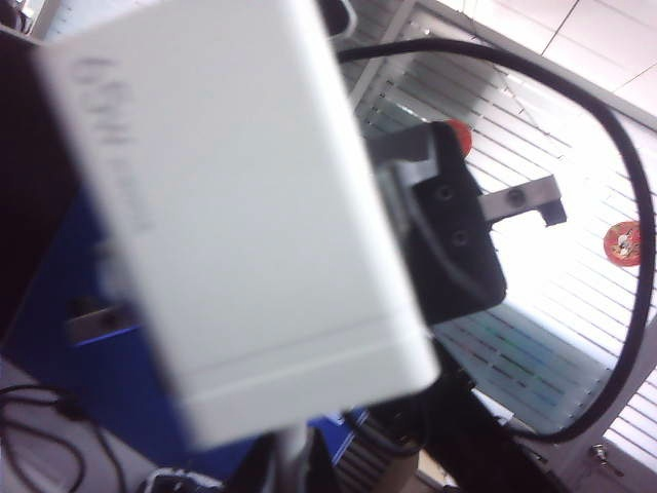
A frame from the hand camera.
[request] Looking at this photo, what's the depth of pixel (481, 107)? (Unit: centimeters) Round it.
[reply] Approx. 179 centimeters
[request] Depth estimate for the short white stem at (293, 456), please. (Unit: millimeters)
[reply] Approx. 86 millimeters
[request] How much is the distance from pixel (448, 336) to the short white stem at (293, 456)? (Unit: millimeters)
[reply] Approx. 1870 millimeters
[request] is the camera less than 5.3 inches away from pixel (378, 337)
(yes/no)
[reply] Yes
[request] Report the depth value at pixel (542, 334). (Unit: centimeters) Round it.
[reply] Approx. 179 centimeters
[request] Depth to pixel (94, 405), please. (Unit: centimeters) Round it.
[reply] Approx. 80 centimeters
